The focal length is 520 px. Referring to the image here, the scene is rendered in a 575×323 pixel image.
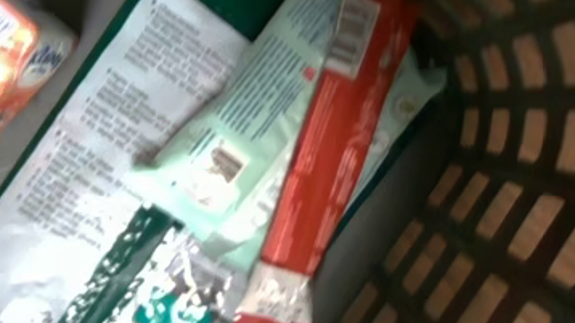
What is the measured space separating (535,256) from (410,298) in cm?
6.2

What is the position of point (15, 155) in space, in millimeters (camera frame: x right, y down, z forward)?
(-116, -2, 236)

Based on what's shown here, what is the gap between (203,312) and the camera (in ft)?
0.791

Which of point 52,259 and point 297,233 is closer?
point 297,233

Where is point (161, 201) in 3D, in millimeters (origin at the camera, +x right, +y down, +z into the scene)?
(-51, 17, 221)

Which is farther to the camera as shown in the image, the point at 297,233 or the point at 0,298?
the point at 0,298

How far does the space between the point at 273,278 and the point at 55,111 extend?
0.117 metres

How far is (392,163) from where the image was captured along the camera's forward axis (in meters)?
0.248

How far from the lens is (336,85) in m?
0.209

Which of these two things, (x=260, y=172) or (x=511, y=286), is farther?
(x=260, y=172)

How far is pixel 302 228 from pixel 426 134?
79 mm

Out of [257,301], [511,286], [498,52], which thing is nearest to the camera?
[511,286]

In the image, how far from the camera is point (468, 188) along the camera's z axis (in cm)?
21.2

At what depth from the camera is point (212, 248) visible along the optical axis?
228 millimetres

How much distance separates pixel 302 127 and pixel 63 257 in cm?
11.8

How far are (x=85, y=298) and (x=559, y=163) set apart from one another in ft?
0.658

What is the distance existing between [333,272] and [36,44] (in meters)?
0.156

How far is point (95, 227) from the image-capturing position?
0.233 m

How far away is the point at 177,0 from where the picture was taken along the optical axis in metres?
0.233

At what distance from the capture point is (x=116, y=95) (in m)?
0.232

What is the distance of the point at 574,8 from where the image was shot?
0.485 ft

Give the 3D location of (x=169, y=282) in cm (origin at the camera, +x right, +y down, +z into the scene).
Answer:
(-5.2, 5.4, 23.7)

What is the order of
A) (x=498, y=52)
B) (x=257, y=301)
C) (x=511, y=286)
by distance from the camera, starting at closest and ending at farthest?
(x=511, y=286) < (x=498, y=52) < (x=257, y=301)
